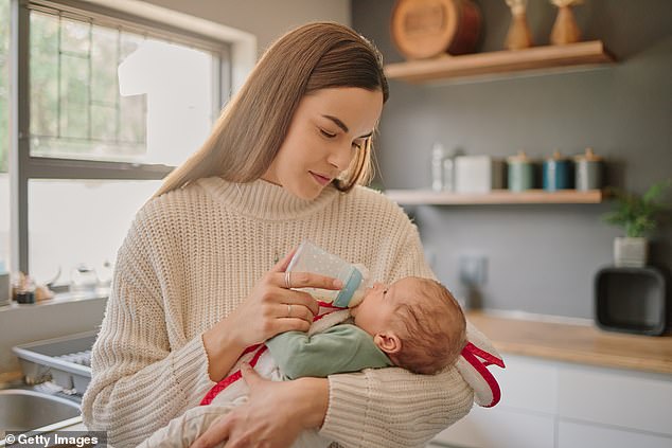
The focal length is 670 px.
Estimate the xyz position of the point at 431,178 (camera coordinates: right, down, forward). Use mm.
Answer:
(497, -236, 3490)

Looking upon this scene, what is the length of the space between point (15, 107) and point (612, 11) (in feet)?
8.12

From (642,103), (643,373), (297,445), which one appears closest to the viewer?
(297,445)

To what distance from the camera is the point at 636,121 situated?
2936 mm

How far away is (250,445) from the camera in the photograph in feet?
3.67

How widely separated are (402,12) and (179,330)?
2305 millimetres

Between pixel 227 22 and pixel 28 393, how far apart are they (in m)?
1.75

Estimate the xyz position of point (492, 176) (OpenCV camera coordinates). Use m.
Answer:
(0.72, -0.22, 3.10)

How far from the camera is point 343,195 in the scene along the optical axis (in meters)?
1.52

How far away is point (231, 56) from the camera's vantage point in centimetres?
323

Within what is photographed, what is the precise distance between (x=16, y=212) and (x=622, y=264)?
7.98 ft

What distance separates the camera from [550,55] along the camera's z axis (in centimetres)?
282

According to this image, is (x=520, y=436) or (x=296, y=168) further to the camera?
(x=520, y=436)

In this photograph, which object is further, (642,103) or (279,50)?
(642,103)

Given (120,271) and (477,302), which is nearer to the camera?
(120,271)

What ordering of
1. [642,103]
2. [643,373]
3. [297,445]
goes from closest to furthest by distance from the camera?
[297,445] → [643,373] → [642,103]

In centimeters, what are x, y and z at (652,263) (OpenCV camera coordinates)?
(138, 17, 293)

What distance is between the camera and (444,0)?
304cm

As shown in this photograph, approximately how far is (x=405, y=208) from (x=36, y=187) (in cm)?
183

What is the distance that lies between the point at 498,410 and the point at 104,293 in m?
1.61

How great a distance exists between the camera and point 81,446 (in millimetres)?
1484

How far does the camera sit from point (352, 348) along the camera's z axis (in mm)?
1216

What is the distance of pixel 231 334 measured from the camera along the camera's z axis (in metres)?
1.22
